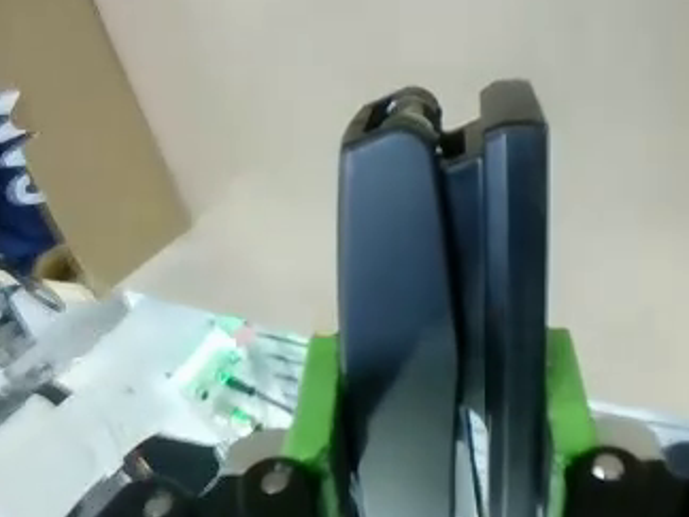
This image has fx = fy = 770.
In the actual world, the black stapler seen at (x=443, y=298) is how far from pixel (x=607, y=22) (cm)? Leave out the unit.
18.0
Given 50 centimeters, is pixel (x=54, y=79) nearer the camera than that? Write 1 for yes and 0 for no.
1
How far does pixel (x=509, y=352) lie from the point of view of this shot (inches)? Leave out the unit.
4.7
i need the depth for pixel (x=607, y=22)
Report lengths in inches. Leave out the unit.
10.0
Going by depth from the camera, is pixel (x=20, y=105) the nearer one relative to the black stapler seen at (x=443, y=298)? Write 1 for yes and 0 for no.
0
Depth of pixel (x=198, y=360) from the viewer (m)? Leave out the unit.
0.804
